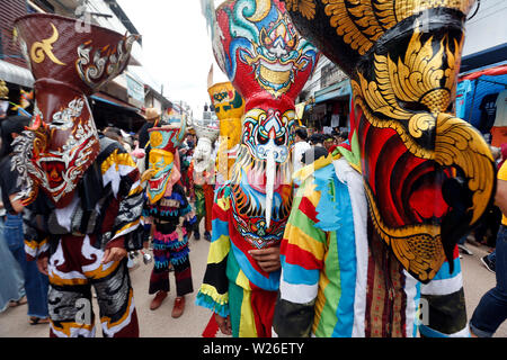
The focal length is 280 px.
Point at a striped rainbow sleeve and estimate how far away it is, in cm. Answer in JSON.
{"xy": [218, 258], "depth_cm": 128.7}
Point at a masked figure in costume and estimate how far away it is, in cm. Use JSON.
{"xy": [78, 179], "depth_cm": 137.5}
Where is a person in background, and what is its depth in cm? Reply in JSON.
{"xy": [168, 221], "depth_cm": 236.7}
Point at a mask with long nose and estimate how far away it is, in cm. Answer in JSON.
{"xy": [63, 100], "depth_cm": 132.0}
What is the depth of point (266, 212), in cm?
112.2
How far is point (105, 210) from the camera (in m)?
1.508
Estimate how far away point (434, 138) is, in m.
0.642
